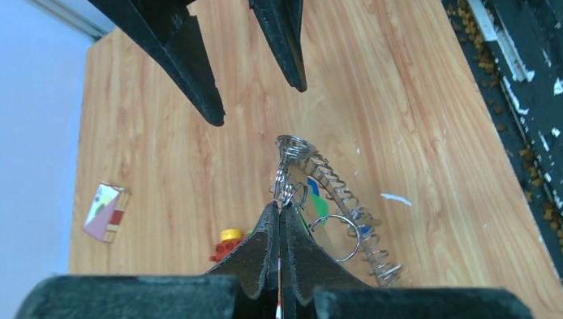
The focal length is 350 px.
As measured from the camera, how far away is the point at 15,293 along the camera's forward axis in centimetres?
55.9

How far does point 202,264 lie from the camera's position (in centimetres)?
47.7

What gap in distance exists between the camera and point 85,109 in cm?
75.8

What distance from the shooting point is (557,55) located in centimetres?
33.3

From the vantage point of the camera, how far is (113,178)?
635 mm

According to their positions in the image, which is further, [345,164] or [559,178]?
[345,164]

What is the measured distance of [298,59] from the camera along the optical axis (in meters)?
0.166

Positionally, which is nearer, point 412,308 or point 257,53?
point 412,308

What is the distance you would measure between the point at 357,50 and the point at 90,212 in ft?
1.681

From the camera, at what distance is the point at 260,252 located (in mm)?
94

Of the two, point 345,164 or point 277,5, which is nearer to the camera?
point 277,5

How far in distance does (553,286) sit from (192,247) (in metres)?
0.412

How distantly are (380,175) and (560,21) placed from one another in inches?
8.83

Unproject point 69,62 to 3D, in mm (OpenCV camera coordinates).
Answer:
(-474, -217, 788)

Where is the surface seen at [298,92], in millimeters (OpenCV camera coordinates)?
(24, -90, 479)

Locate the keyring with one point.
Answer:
(358, 234)

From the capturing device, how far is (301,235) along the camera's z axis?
109 millimetres

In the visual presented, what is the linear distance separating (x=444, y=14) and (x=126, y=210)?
55.1cm
